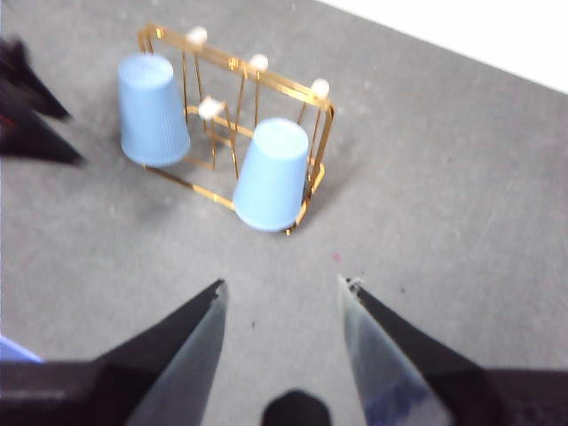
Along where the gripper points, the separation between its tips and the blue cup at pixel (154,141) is 34.3 centimetres.
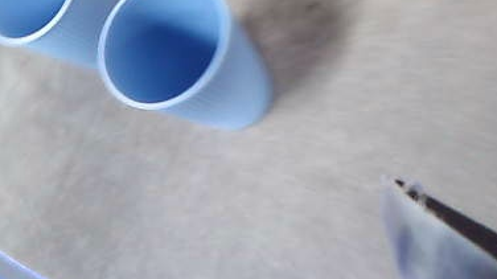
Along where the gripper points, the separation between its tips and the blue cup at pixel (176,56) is 27.5 centimetres.
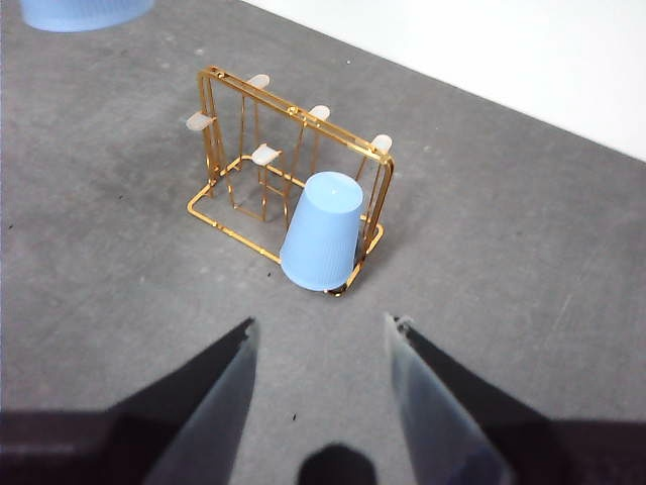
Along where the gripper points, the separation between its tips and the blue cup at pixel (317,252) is 27.5 centimetres.
